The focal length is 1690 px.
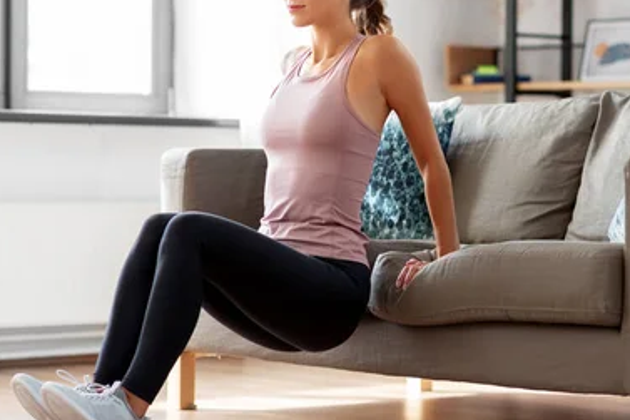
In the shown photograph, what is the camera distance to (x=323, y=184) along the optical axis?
3228 millimetres

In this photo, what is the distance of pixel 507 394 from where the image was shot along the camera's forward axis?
438 centimetres

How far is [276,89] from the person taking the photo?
3390 millimetres

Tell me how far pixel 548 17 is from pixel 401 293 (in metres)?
2.99

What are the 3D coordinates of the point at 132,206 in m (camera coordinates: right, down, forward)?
(-0.57, -0.01, 5.27)

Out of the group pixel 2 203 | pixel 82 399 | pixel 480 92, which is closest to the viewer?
pixel 82 399

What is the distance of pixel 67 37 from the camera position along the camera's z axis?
5.58 meters

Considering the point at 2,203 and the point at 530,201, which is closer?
the point at 530,201

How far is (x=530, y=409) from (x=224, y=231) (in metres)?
1.27

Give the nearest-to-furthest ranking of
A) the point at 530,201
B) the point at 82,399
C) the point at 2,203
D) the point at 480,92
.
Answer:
the point at 82,399, the point at 530,201, the point at 2,203, the point at 480,92

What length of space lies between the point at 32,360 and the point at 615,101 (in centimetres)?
205

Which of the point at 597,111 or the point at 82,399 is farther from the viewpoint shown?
the point at 597,111

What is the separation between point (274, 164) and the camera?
3.32 meters

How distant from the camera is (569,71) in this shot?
6009 millimetres

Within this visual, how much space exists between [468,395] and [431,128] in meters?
1.23

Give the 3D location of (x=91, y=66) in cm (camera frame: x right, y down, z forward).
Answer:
(-75, -48, 565)

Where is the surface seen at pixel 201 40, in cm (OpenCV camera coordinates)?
(-38, -56, 564)

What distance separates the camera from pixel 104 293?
5209 mm

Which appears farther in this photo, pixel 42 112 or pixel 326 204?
pixel 42 112

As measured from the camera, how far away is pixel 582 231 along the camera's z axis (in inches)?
151

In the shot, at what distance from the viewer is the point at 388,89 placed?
3241mm

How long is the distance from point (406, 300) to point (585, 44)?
282 cm

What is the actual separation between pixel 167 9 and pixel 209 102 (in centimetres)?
41
